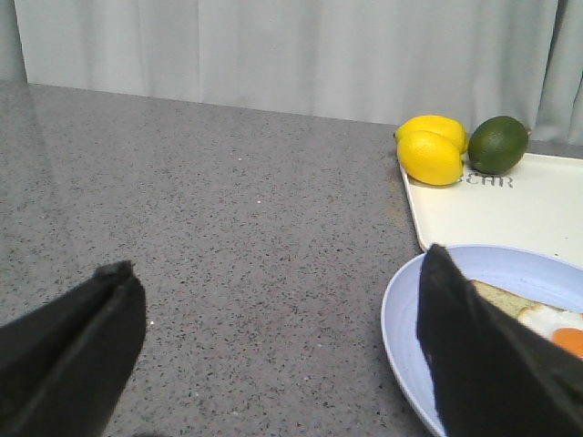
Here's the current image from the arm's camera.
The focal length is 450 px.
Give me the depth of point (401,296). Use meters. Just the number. 0.345
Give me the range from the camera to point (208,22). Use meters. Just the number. 0.659
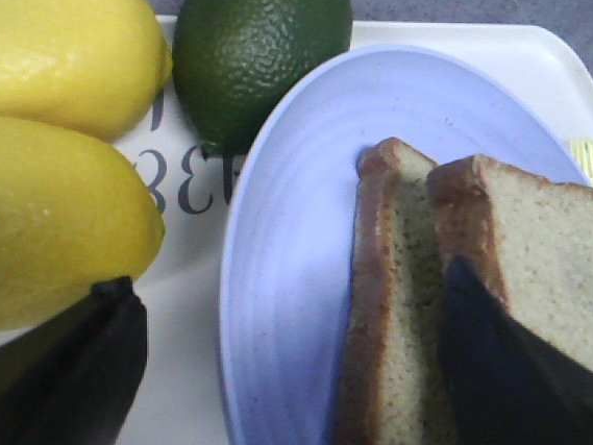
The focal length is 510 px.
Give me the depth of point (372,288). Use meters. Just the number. 0.170
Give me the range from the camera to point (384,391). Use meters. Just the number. 0.150
